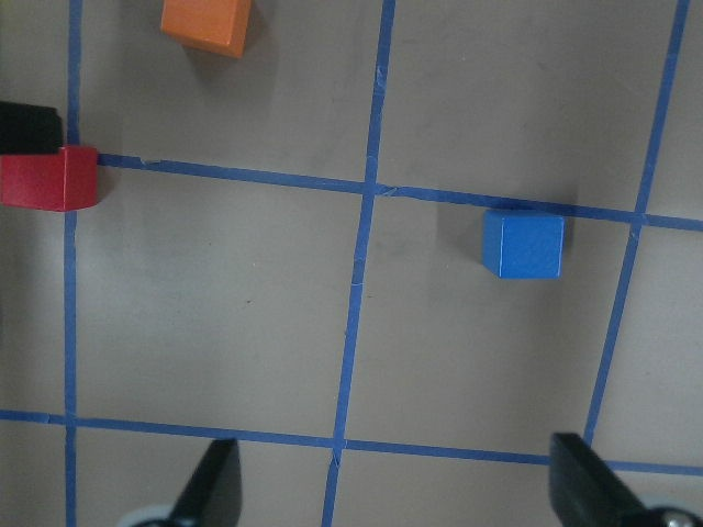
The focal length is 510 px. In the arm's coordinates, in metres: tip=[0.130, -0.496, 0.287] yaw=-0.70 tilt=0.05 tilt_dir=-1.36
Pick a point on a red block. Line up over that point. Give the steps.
Red block: at (47, 181)
Spot straight below the gripper: (355, 283)
Error right in the picture ≈ -0.226 m
Error up in the picture ≈ 0.092 m
Picture right, in the arm's axes = (cos(yaw), sin(yaw)) = (cos(-0.70), sin(-0.70)) = (0.765, -0.644)
Picture up, in the arm's axes = (-sin(yaw), cos(yaw)) = (0.644, 0.765)
Move = error right × picture right + error up × picture up = -0.226 × (0.765, -0.644) + 0.092 × (0.644, 0.765) = (-0.114, 0.216) m
Target = tip + move = (0.130, -0.496) + (-0.114, 0.216) = (0.016, -0.280) m
Length of the move = √((-0.114)² + 0.216²) = 0.244 m
Lined up already (within 0.02 m)? 0.244 ≥ 0.02, so no
